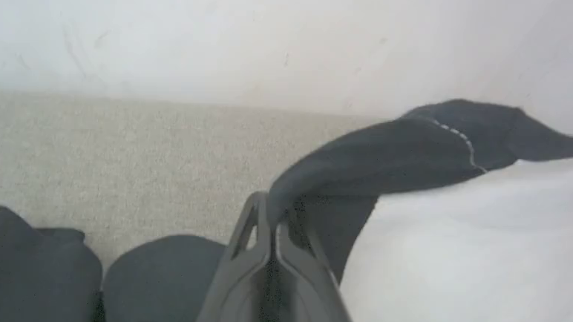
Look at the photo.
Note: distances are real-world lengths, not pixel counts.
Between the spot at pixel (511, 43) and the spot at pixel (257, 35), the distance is 15 inches.
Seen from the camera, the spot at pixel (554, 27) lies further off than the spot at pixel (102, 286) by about 11 inches.
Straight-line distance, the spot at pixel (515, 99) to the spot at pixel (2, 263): 28 inches.
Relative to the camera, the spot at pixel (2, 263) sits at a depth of 8 inches.
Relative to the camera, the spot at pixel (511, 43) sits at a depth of 21 inches.
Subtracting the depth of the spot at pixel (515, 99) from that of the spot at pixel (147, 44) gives -6 inches.
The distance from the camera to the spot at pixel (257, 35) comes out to 18 inches.
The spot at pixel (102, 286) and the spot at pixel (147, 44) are 13 inches apart.
